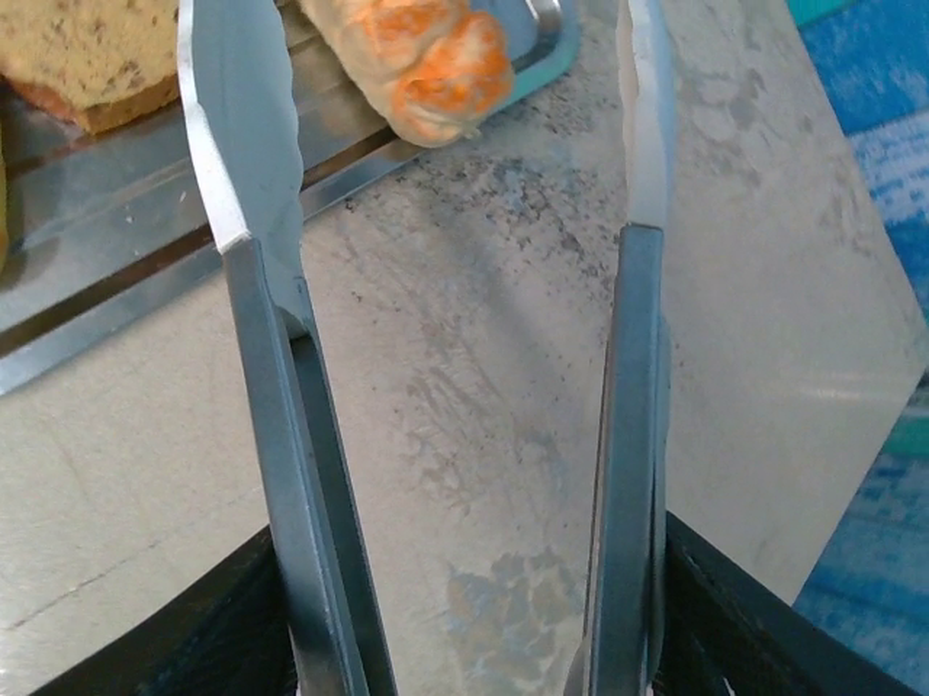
Does the tray located at 108,218 need moving right or left to be centred horizontally in the frame?
=> Right.
in the image, relative to the tray located at 108,218, is the orange-glazed pastry located at 427,61 left or right?
=> Right.
Judging by the image, which way, down or up, should the orange-glazed pastry located at 427,61 go to reach the tray located at 108,218?
=> Down.
Would the gripper fingertips overshoot the orange-glazed pastry located at 427,61 given a forward move of 40 centimeters? Write 1 for yes and 0 for no.
=> 1
